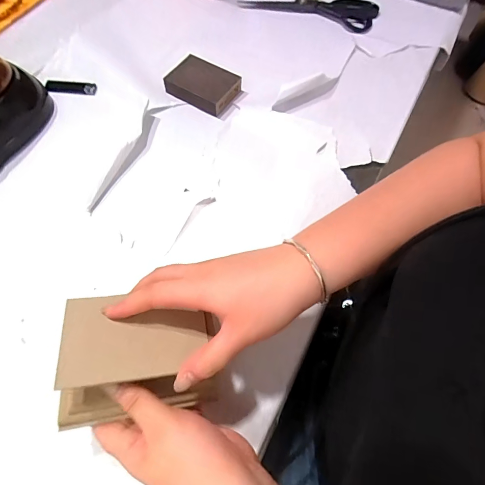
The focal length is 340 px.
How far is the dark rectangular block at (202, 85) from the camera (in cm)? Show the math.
Opposite edges: (173, 69), (234, 99)
True size ≈ 10.7 cm
Size in the image = √((234 − 173)² + (99 − 69)²) = 68 px
Depth = focal length × true size ÷ size in the image = 340 × 10.7 ÷ 68 = 53.5 cm
